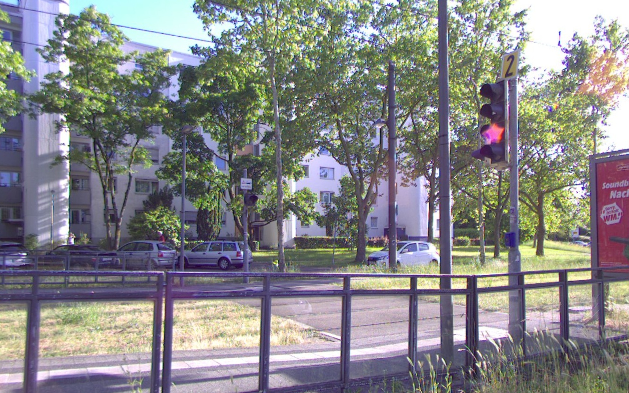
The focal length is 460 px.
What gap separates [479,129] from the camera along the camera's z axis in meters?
6.54

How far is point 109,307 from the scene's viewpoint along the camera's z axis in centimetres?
875

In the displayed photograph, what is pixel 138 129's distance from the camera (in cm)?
3003

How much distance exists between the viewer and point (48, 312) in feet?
26.6

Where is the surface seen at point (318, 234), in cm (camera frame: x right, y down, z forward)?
(45, 381, 4767)

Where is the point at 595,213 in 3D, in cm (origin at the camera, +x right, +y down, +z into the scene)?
(462, 27, 770)

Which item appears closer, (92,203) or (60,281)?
(60,281)

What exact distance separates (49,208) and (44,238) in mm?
2195

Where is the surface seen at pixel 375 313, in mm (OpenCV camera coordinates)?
(1087, 2013, 8131)

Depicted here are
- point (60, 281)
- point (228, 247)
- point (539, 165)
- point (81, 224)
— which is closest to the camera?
point (60, 281)

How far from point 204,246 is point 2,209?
74.9 ft

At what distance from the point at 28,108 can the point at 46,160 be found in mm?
3764

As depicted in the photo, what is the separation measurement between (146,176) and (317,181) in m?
19.7

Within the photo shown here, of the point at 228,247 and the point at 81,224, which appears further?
the point at 81,224

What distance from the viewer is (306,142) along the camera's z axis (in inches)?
1060

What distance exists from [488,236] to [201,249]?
2022 inches

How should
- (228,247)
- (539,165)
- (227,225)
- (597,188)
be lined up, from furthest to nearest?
(227,225) → (539,165) → (228,247) → (597,188)

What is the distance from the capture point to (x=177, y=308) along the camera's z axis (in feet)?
28.3

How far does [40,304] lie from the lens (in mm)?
9185

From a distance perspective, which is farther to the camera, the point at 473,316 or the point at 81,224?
the point at 81,224

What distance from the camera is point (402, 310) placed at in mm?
8468

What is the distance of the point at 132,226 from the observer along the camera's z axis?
37949 millimetres

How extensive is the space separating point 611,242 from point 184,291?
928cm
